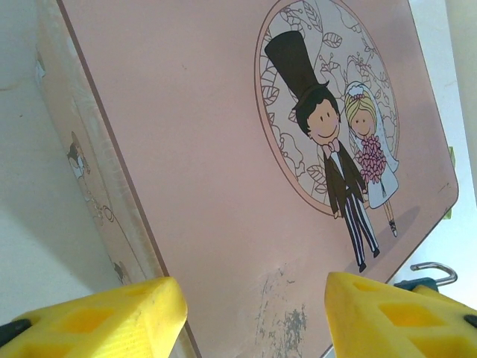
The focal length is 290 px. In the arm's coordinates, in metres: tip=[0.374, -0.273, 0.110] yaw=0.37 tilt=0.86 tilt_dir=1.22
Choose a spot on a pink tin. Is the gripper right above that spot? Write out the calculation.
Pink tin: at (209, 149)
Going straight down, the gripper lands at: (230, 283)
Gap right in the picture: about -0.009 m
Gap up in the picture: about 0.045 m
Picture right, in the arm's axes = (cos(yaw), sin(yaw)) = (cos(0.37), sin(0.37)) = (0.932, 0.362)
Picture up, in the arm's axes = (-sin(yaw), cos(yaw)) = (-0.362, 0.932)
Move = gap right * picture right + gap up * picture up = -0.009 * (0.932, 0.362) + 0.045 * (-0.362, 0.932) = (-0.025, 0.039) m
New position = tip + move = (0.374, -0.273) + (-0.025, 0.039) = (0.349, -0.234) m
Length of the move = sqrt((-0.025)^2 + 0.039^2) = 0.046 m
Lined up (within 0.02 m)? 0.046 >= 0.02, so no
